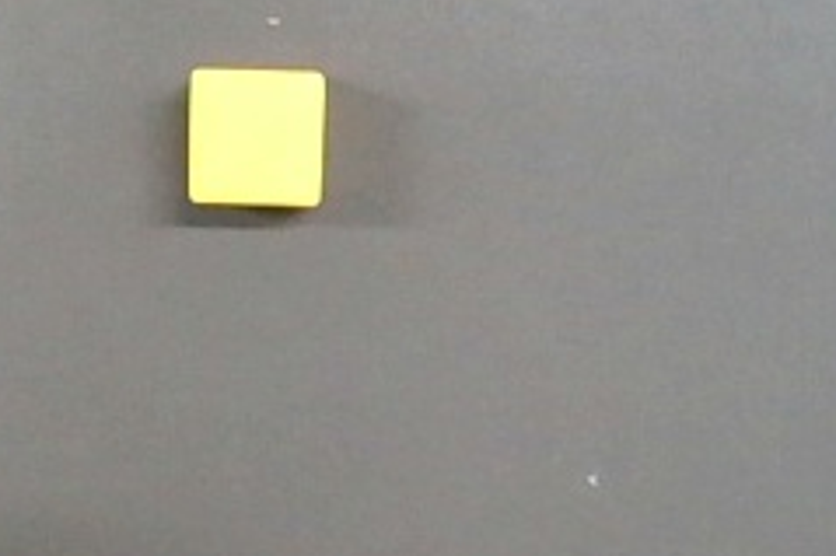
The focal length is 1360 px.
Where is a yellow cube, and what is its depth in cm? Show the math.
Position in the image: (257, 120)
Opposite edges: (190, 138), (323, 138)
Size in the image = 323 - 190 = 133 px
Actual size ~ 5.0 cm
Depth = focal length * actual size / size in the image = 1360 * 5.0 / 133 = 51.1 cm
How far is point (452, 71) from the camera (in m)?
0.548
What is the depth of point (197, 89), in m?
0.510
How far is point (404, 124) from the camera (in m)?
0.553
